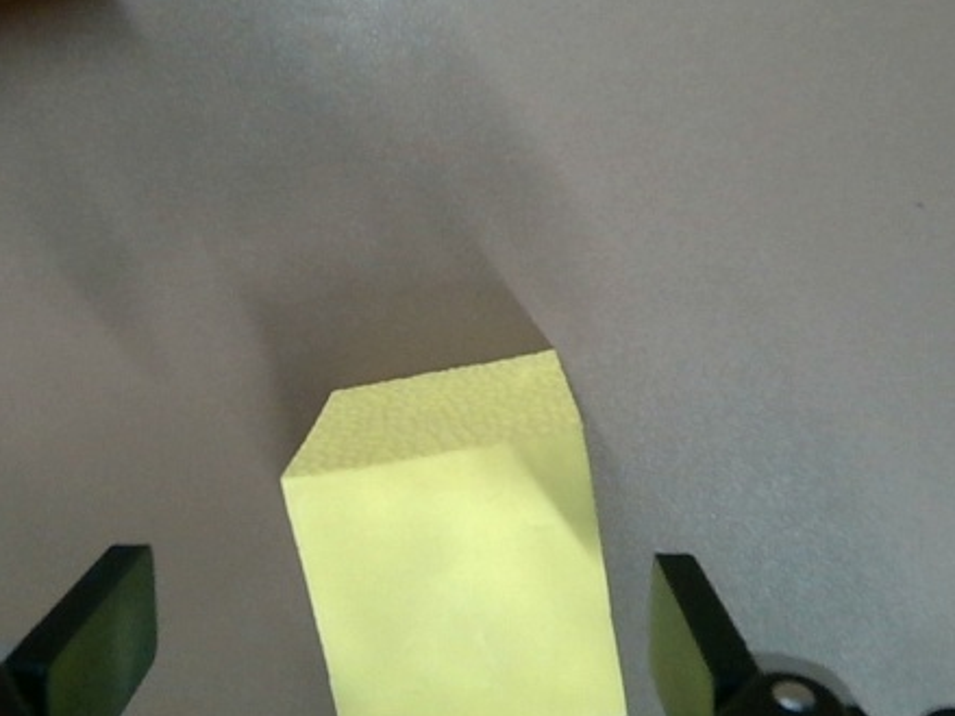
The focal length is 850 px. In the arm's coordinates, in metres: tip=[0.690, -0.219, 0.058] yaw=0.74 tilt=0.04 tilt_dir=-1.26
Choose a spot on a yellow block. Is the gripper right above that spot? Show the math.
Yellow block: at (438, 486)
Spot straight below the gripper: (404, 593)
Error right in the image: about 0.007 m
Error up in the image: about 0.022 m
Image right, in the arm's axes = (cos(yaw), sin(yaw)) = (cos(0.74), sin(0.74)) = (0.738, 0.674)
Image up, in the arm's axes = (-sin(yaw), cos(yaw)) = (-0.674, 0.738)
Move = error right * image right + error up * image up = 0.007 * (0.738, 0.674) + 0.022 * (-0.674, 0.738) = (-0.010, 0.021) m
New position = tip + move = (0.690, -0.219) + (-0.010, 0.021) = (0.680, -0.198) m
Length of the move = sqrt((-0.010)^2 + 0.021^2) = 0.023 m
Lined up (within 0.02 m)? 0.023 >= 0.02, so no
